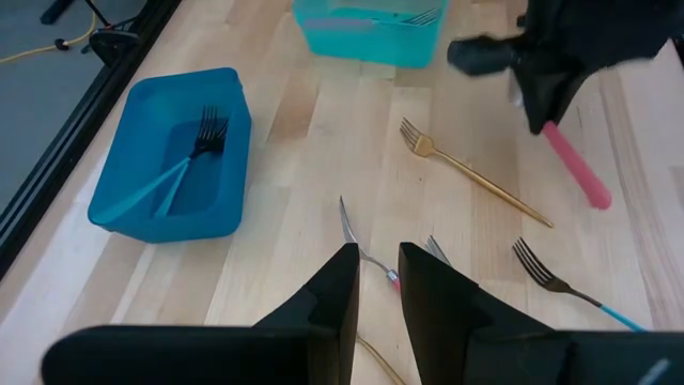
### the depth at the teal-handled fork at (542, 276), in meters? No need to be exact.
approximately 0.30 m

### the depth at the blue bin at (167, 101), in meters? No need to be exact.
approximately 0.42 m

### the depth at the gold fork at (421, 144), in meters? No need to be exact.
approximately 0.38 m

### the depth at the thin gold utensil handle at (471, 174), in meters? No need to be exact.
approximately 0.36 m

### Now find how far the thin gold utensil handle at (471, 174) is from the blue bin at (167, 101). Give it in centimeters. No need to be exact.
approximately 36 cm

